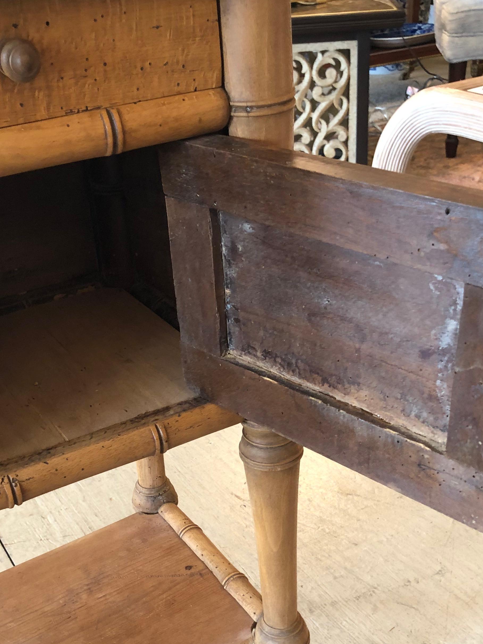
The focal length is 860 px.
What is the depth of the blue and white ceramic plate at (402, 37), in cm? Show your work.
Opposite edges: (370, 40), (433, 30)
Actual size ≈ 21.6 cm
Size in the image = √((433 - 370)² + (40 - 30)²) = 64 px
Depth = focal length × actual size / size in the image = 860 × 21.6 / 64 = 290.2 cm
